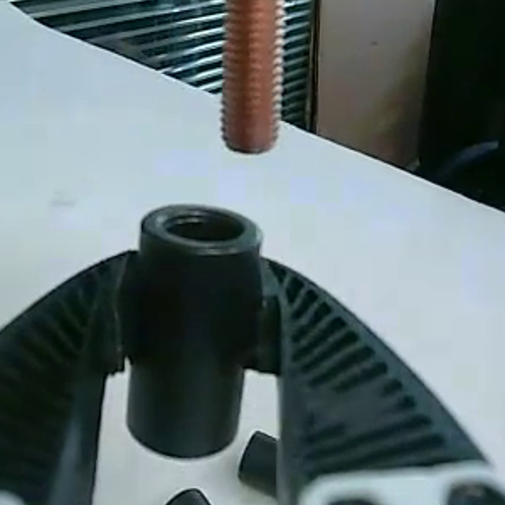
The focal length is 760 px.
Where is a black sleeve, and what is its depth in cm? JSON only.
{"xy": [194, 327], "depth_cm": 11.8}
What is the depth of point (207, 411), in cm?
12.4
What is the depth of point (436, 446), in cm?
8.7
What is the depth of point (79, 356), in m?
0.101
